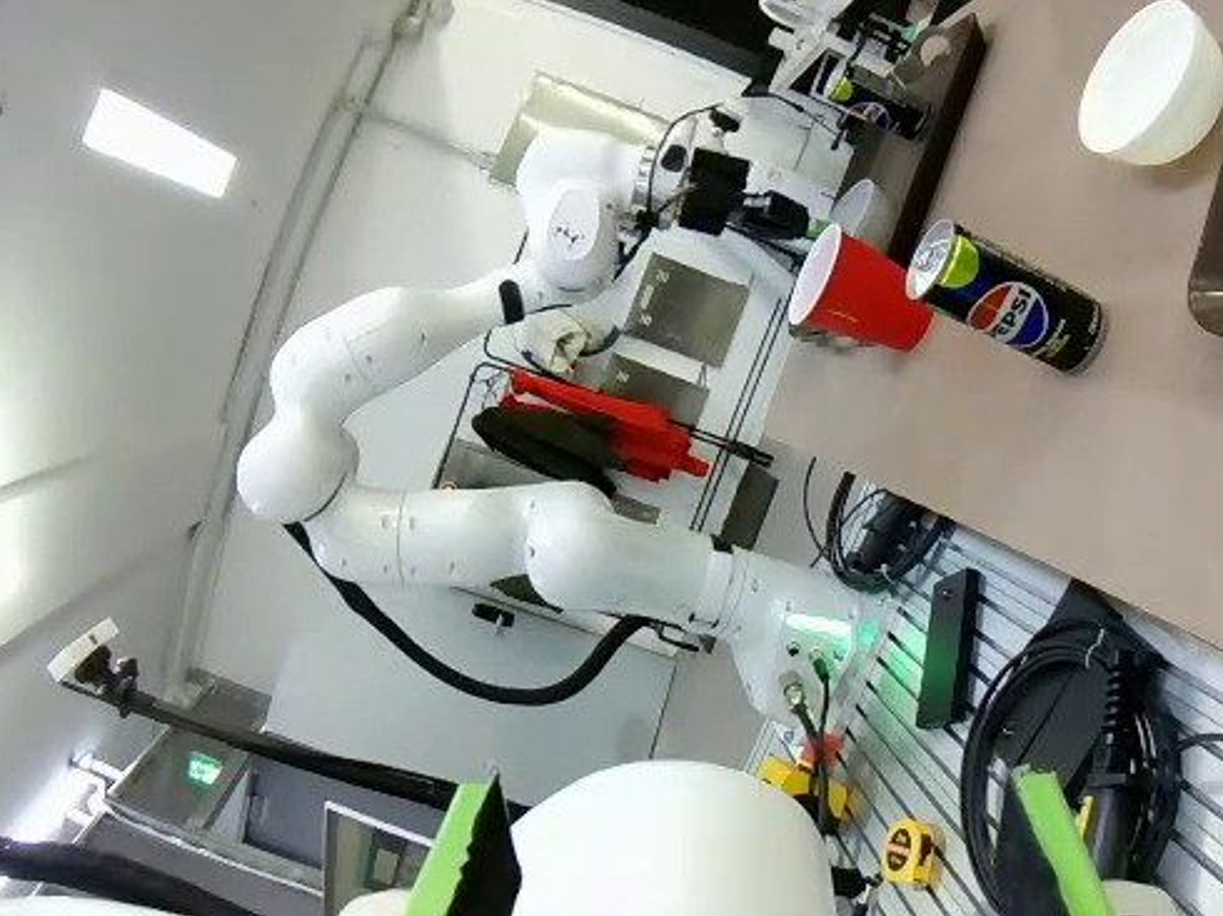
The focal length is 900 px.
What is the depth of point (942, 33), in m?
0.977
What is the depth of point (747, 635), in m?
1.046
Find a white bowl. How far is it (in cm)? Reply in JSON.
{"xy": [1159, 81], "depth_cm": 42.4}
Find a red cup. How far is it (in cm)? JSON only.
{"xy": [847, 293], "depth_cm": 75.8}
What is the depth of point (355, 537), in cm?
95.8
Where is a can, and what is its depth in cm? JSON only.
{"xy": [974, 280], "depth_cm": 47.8}
